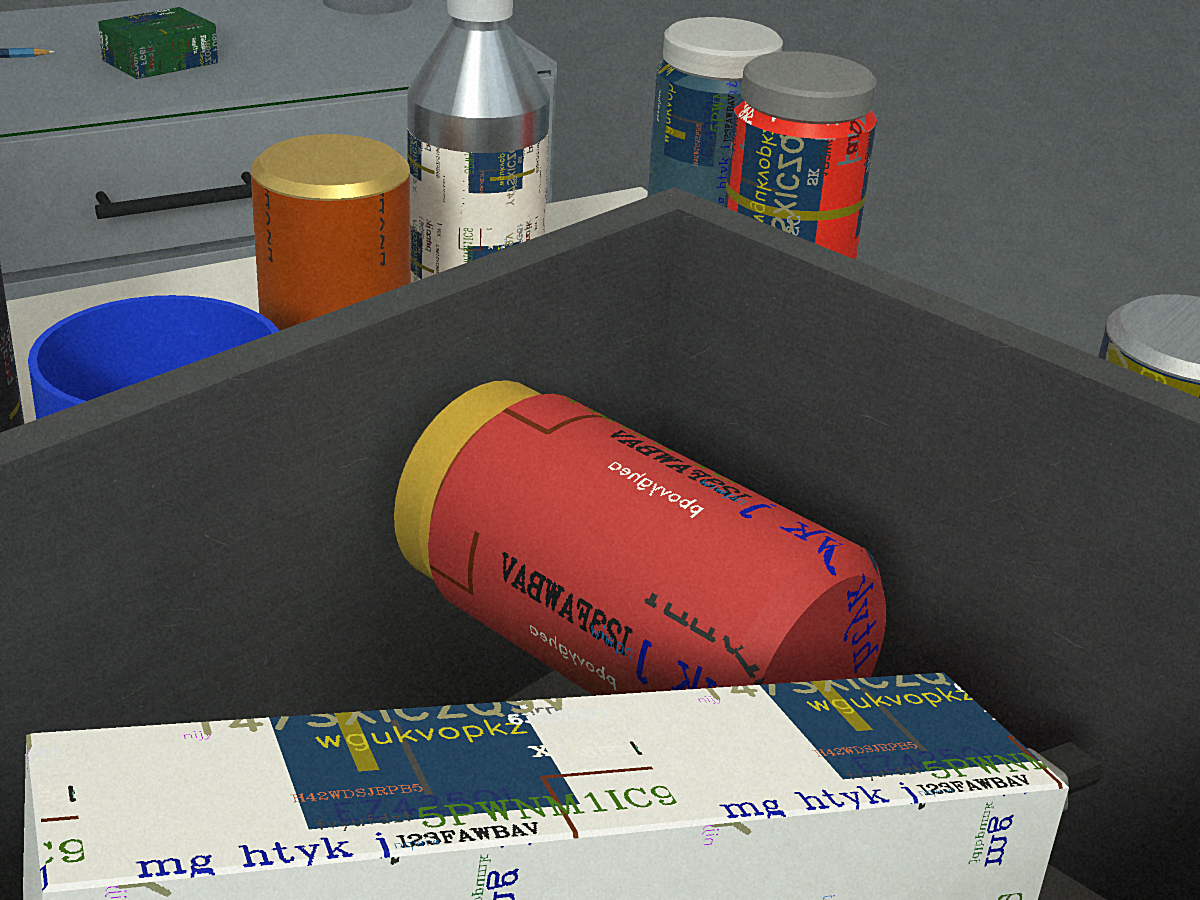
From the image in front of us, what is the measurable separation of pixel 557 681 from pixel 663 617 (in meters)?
0.189

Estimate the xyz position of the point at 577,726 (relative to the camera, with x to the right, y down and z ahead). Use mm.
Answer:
(-4, 53, 313)

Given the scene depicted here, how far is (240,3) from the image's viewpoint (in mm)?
1512

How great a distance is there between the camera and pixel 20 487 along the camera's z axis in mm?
388

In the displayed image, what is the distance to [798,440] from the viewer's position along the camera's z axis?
533 millimetres

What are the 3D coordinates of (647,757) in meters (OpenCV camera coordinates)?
(0.009, 0.058, 0.306)

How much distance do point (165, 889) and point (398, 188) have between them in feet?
1.499

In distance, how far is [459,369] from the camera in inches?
19.17

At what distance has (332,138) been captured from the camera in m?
0.703

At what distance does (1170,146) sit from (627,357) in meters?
2.717

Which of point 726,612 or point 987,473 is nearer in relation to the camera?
point 726,612

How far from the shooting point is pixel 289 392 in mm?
440

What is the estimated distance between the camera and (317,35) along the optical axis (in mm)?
1443

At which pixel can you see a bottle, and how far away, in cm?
(475, 142), 75.1 cm

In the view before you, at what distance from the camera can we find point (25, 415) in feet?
2.388

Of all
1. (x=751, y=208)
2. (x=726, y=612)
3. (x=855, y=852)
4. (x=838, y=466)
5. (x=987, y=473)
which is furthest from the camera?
(x=751, y=208)

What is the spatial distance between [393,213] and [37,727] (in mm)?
312

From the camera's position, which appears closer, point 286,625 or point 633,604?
point 633,604
